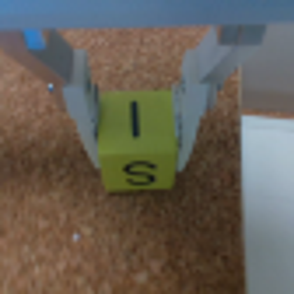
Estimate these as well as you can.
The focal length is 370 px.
grip width for the yellow block: 0.034 meters
the yellow block z-depth: 0.163 meters
